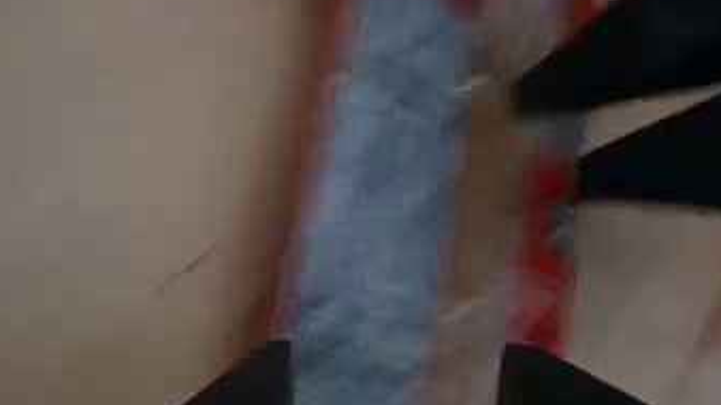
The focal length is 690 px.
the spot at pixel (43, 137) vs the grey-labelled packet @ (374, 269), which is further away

I think the grey-labelled packet @ (374, 269).

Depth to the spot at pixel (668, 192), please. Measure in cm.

Its depth is about 20.2 centimetres.

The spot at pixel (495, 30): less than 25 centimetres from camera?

Yep

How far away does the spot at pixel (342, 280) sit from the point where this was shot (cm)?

Close to 14.5 centimetres.

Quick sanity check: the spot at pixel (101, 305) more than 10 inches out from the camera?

Nope

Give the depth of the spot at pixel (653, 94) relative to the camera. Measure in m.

0.175 metres, roughly.

